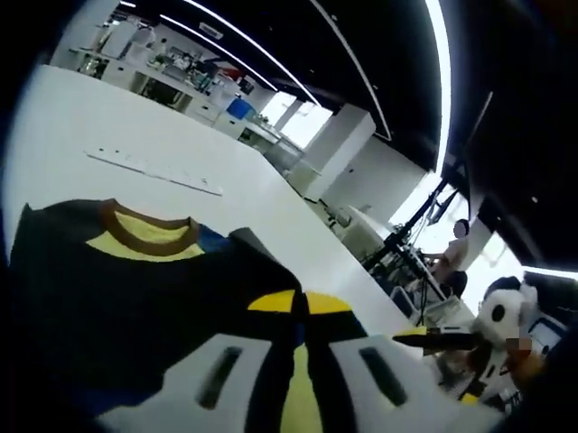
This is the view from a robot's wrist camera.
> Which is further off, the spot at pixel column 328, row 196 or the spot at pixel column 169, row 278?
spot at pixel column 328, row 196
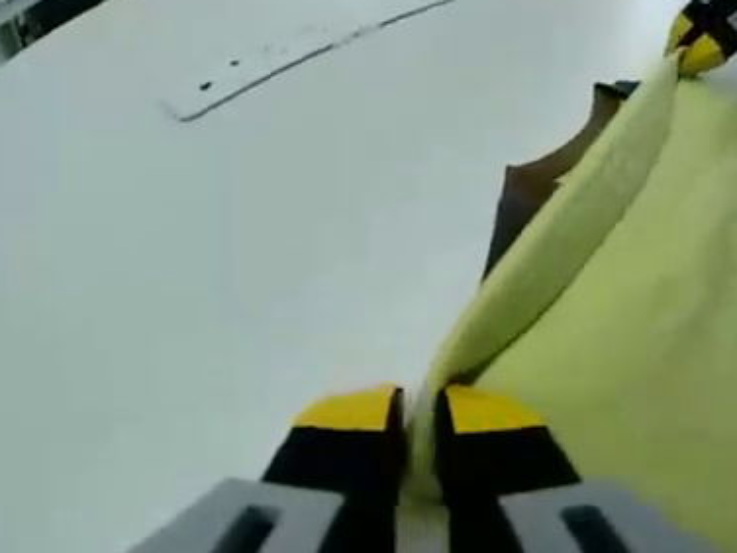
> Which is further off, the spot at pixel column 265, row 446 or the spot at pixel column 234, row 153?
spot at pixel column 234, row 153
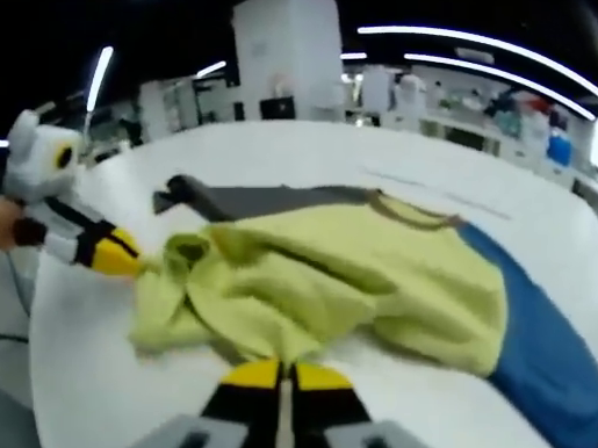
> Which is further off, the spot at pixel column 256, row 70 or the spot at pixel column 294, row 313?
spot at pixel column 256, row 70
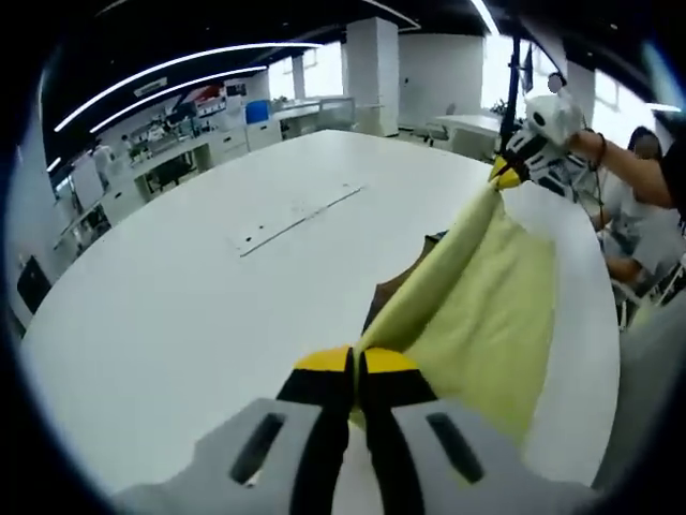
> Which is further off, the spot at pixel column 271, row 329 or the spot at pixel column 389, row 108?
spot at pixel column 389, row 108
